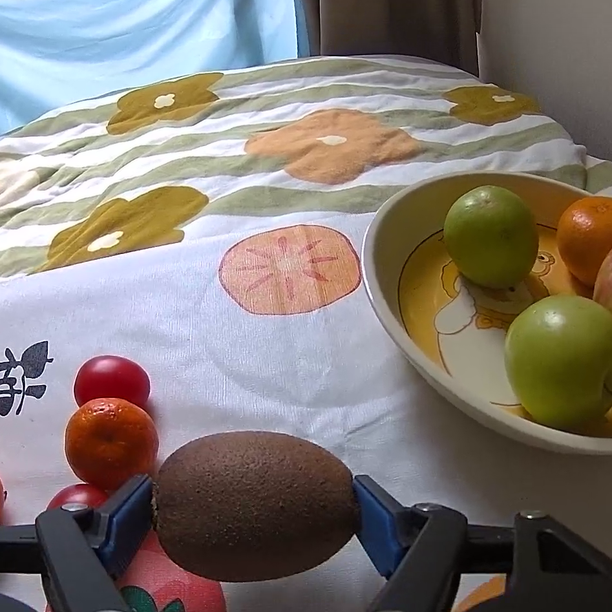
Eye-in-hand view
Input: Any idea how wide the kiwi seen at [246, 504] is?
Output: around 2.1in
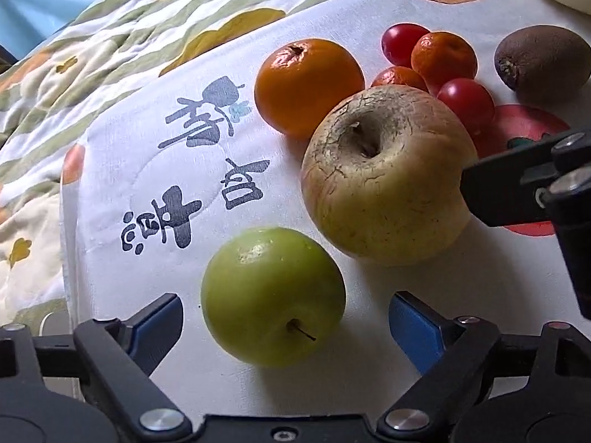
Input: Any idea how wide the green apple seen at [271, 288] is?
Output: around 2.0in
